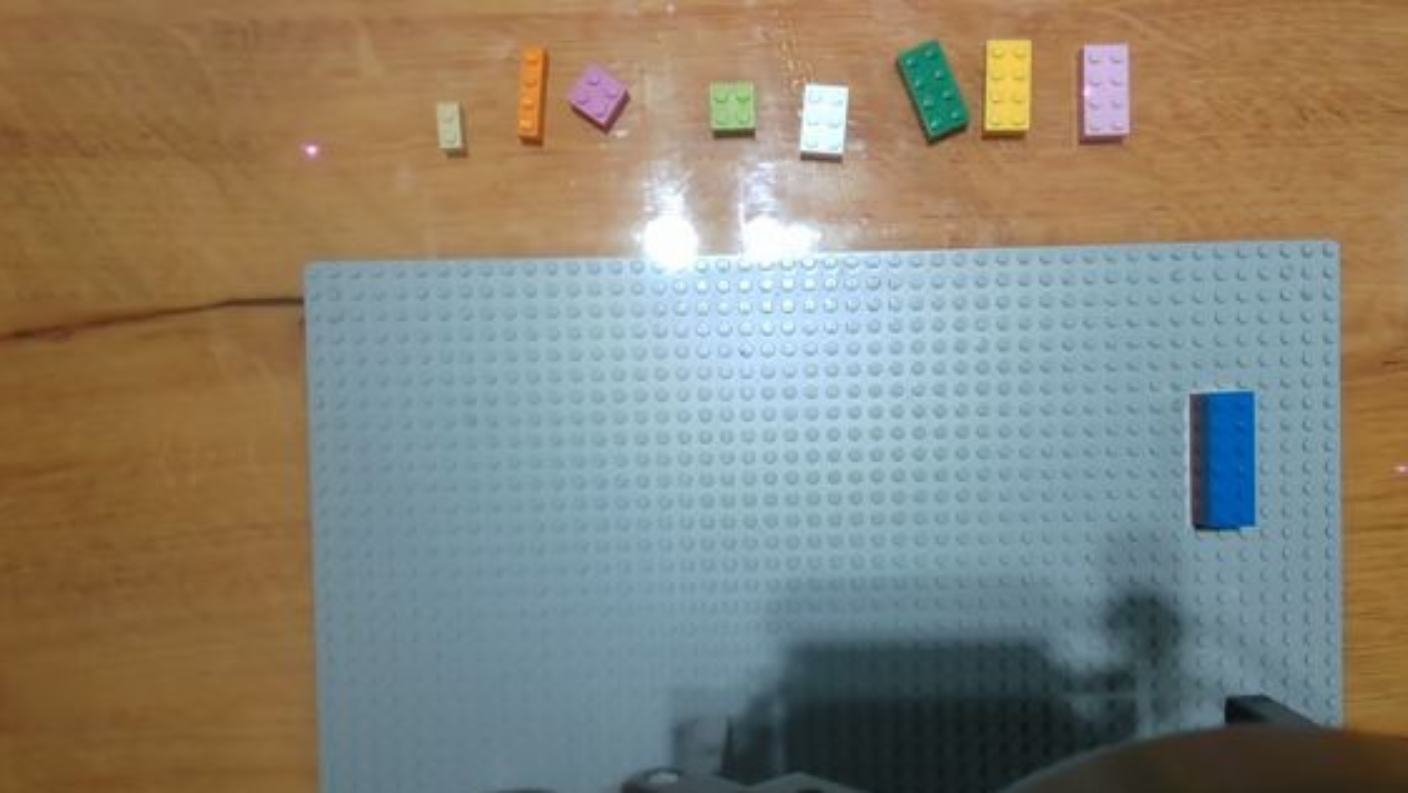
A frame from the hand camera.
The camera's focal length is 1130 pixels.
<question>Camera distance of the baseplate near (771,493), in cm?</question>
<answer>About 42.4 centimetres.</answer>
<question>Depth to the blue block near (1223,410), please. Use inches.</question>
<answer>About 16.0 inches.</answer>
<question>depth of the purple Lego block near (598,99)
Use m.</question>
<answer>About 0.412 metres.</answer>
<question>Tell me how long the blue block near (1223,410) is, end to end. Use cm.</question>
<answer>About 4.8 centimetres.</answer>
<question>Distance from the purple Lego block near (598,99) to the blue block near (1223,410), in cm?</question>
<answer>About 25.1 centimetres.</answer>
